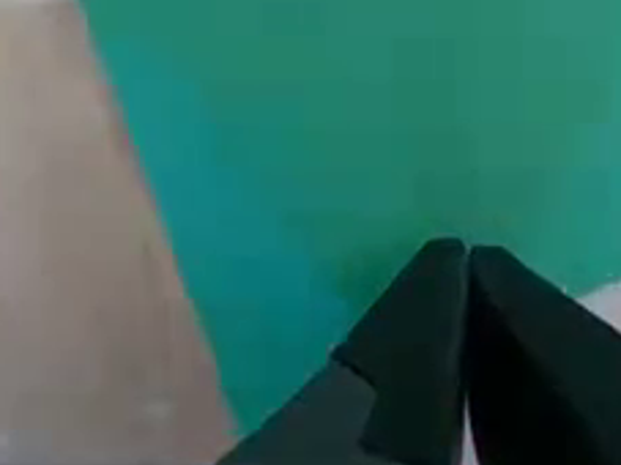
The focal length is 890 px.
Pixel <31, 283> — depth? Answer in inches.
Approximately 4.0in.

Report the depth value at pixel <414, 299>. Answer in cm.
8.6cm, roughly.

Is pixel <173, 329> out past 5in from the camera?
no

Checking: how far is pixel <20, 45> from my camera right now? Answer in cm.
Depth: 10.1cm.

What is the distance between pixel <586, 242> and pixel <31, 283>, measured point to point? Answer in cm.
It comes to 6.6cm.

